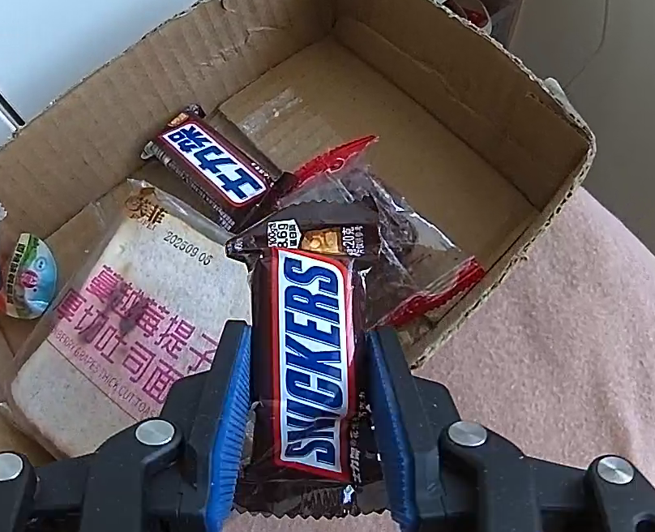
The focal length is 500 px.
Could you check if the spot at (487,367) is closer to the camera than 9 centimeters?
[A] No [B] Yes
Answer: A
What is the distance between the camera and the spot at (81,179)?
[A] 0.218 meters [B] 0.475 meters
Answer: A
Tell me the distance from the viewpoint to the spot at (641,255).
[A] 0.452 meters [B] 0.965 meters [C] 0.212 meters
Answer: C
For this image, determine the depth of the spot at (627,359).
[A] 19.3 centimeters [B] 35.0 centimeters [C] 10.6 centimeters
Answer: A
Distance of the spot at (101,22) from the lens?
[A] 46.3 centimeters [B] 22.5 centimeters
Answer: B
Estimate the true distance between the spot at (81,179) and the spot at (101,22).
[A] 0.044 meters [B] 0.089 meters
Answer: B
